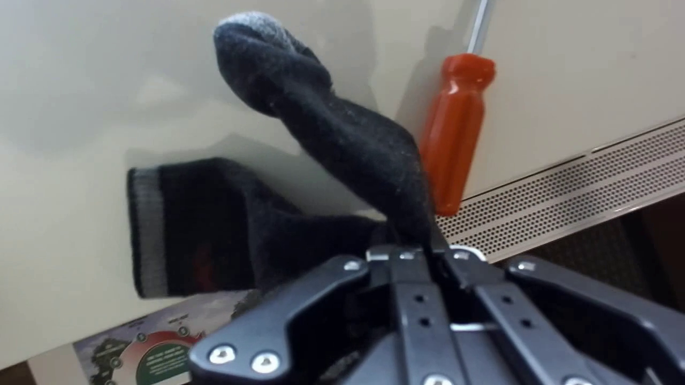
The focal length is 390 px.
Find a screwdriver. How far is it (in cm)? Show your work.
Position in the image: (455, 134)
Edges: (432, 99), (484, 113)
Size in pixels = √((484 − 432)² + (113 − 99)²) = 54 px
Actual size ≈ 3.0 cm
Distance = focal length × actual size ÷ size in pixels = 390 × 3.0 ÷ 54 = 21.7 cm
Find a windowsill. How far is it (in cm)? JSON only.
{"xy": [65, 230], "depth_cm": 22.6}
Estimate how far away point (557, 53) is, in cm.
24.5
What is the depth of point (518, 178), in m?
0.25
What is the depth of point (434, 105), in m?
0.23
